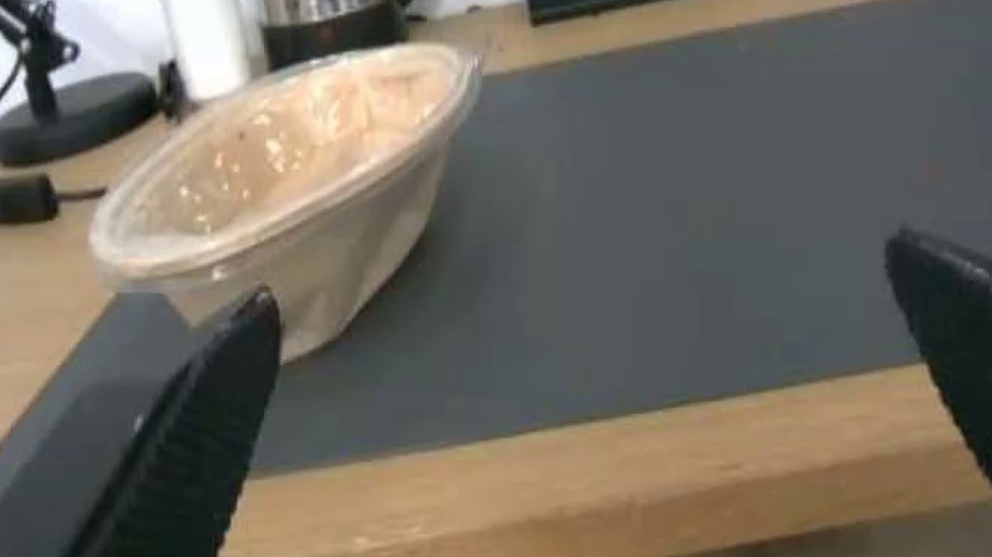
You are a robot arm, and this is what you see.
The tan bowl located at (329, 228) is roughly 5.0 inches across.
Along the camera's viewing axis, the tan bowl located at (329, 228) is 11.2 inches out.
